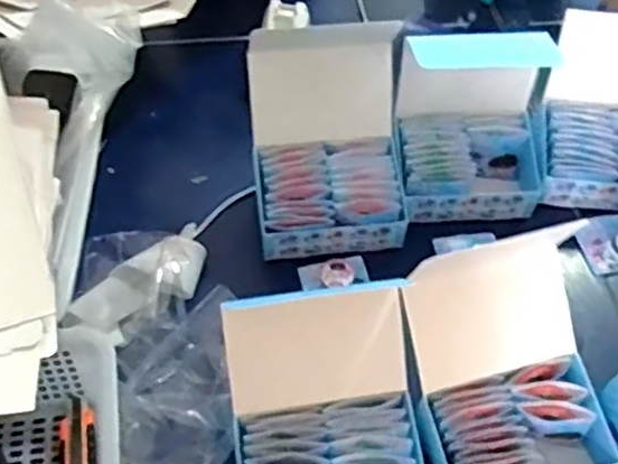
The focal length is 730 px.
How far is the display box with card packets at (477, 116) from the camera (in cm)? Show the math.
Edge pixels: (477, 33), (477, 222)
Real size ~ 19.2 cm
Apparent size = 222 - 33 = 189 px
Depth = focal length * real size / apparent size = 730 * 19.2 / 189 = 74.2 cm
